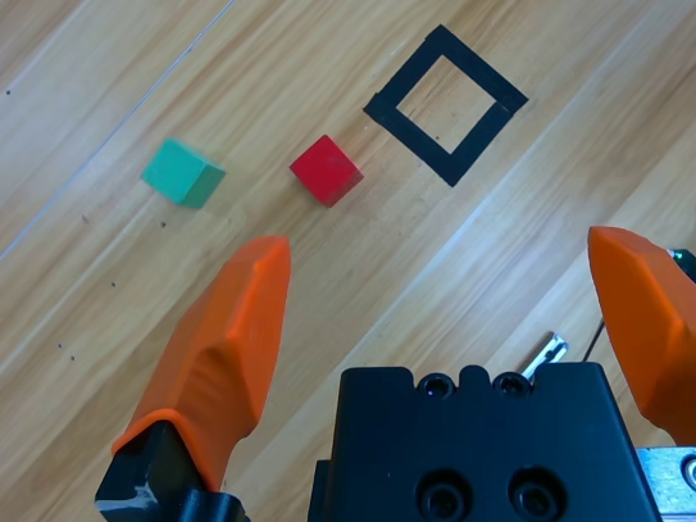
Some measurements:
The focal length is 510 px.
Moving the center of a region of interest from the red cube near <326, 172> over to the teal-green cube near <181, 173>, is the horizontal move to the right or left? left
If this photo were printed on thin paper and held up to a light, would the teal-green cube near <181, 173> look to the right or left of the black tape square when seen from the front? left
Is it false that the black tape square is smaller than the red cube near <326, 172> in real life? yes
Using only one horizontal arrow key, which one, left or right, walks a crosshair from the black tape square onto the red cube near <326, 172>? left
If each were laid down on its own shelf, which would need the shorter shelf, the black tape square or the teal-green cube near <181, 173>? the teal-green cube
